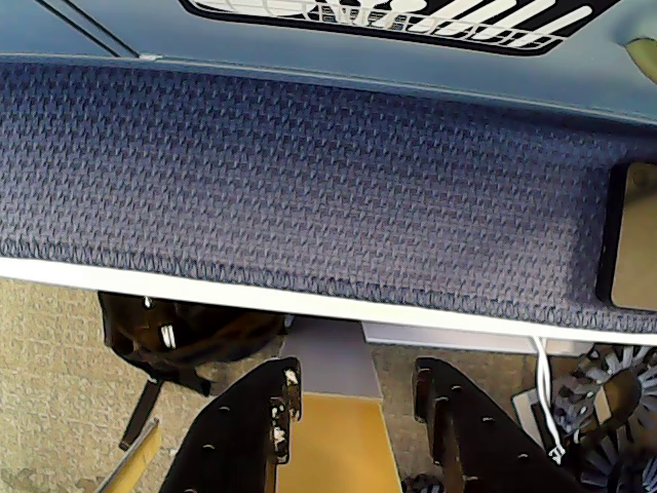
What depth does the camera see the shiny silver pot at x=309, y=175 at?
This photo doesn't show any shiny silver pot.
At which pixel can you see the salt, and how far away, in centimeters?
I can't spot any salt.
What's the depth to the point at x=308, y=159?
25.4 cm
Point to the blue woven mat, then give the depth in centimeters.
x=308, y=184, 25.5 cm
